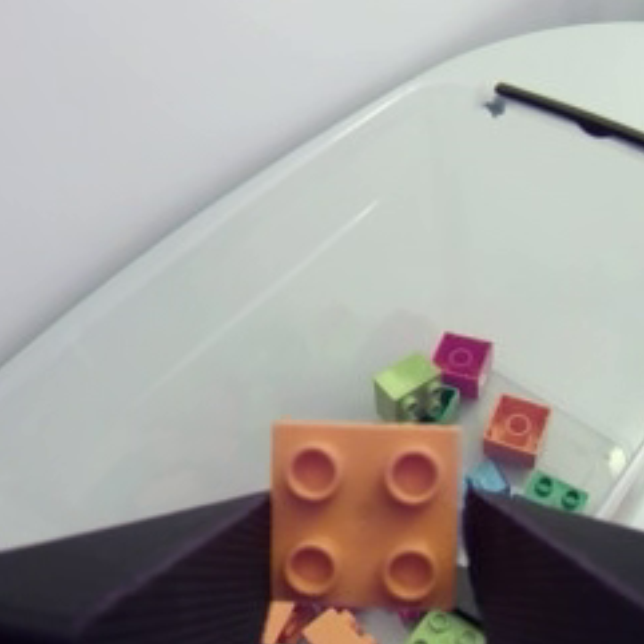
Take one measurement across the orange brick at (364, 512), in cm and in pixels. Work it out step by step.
True span ≈ 3.0 cm
Opposite edges: (362, 604), (367, 425)
Span in the image = √((367 - 362)² + (604 - 425)²) = 179 px
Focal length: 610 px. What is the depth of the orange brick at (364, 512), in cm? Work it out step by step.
Distance = focal length · true span / span in the image = 610 · 3.0 / 179 = 10.2 cm
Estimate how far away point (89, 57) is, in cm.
38.8
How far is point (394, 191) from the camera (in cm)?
28.5
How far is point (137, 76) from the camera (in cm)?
42.8
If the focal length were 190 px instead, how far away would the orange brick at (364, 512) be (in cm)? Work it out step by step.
Distance = focal length · true span / span in the image = 190 · 3.0 / 179 = 3.2 cm
